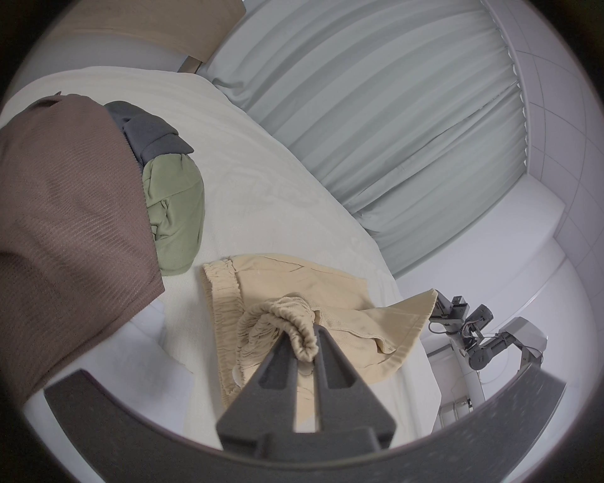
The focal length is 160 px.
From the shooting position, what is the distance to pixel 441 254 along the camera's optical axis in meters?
1.649

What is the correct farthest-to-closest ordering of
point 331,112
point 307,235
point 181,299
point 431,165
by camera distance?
point 431,165 → point 331,112 → point 307,235 → point 181,299

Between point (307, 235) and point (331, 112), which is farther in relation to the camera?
point (331, 112)

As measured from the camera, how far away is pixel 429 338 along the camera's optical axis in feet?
5.528

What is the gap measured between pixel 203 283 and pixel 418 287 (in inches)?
89.91

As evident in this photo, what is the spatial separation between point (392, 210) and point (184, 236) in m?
1.526

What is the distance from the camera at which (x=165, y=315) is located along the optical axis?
0.102 m

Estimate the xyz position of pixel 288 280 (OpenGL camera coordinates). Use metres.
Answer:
(-0.017, -0.051, -0.212)

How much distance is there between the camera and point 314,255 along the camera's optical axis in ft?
1.184

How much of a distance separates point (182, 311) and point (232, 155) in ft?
1.146

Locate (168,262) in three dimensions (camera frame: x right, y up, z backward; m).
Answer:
(-0.118, -0.018, -0.119)

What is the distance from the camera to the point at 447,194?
1214 millimetres

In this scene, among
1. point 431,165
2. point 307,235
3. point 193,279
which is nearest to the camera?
point 193,279

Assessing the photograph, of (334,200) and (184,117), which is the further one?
(334,200)

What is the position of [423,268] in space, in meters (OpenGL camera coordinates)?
(1.553, -0.340, -1.767)

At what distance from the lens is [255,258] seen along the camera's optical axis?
19.2 centimetres

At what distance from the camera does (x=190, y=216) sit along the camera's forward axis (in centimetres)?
14.5

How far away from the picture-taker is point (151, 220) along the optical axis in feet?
0.344

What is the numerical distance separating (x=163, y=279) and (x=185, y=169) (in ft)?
0.404

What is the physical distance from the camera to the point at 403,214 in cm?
136.1

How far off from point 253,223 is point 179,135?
222 millimetres

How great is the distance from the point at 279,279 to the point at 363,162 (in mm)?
1173

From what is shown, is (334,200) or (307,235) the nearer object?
(307,235)
